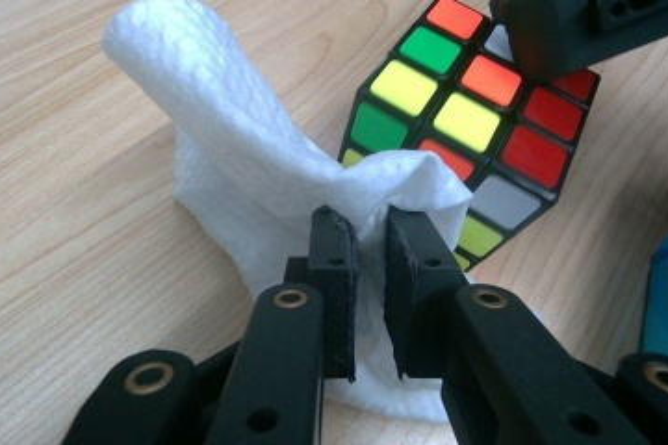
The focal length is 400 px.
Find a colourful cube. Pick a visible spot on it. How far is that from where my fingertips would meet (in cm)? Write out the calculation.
Where the fingertips would meet: pixel (362, 249), depth: about 11.4 cm
Colourful cube: pixel (448, 101), depth: about 11.0 cm
Ahead = object depth - fingertip depth = 11.0 - 11.4 = -0.4 cm
Right of the fingertips: about 2.3 cm
Down from the fingertips: about -4.1 cm
Distance = sqrt(ahead^2 + right^2 + down^2) = sqrt((-0.4)^2 + 2.3^2 + (-4.1)^2) = 4.7 cm
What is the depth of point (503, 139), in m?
0.106
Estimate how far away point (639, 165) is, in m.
0.183
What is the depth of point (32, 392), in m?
0.112
